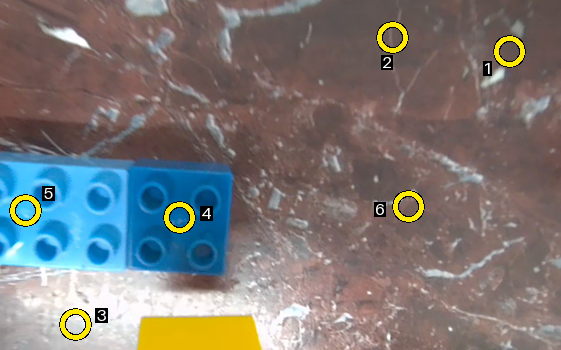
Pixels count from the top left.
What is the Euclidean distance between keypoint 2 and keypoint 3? 149 millimeters
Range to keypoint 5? 115 millimeters
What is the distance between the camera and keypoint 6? 159 millimeters
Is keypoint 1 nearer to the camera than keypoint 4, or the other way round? keypoint 4
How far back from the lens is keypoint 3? 141 millimeters
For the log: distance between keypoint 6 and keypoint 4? 84 millimeters
